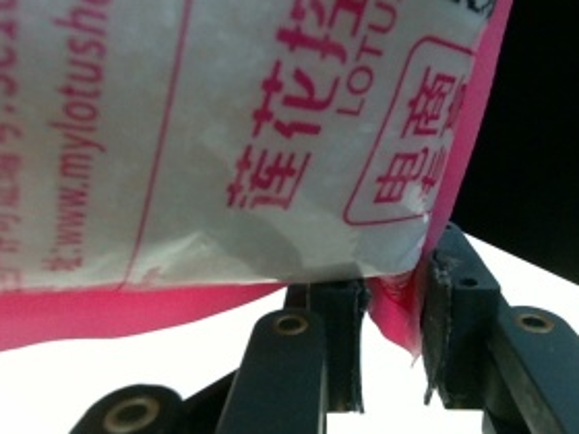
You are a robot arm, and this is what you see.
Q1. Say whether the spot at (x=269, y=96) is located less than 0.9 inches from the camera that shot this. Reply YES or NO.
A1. NO

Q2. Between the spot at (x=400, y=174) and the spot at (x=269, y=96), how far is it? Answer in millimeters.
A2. 24 millimeters

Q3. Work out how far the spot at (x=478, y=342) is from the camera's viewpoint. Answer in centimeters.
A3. 7.4 centimeters

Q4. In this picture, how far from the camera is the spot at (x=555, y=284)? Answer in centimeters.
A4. 26.8 centimeters

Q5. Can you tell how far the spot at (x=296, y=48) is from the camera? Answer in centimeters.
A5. 5.4 centimeters

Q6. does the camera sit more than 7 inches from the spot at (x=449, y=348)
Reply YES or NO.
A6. NO

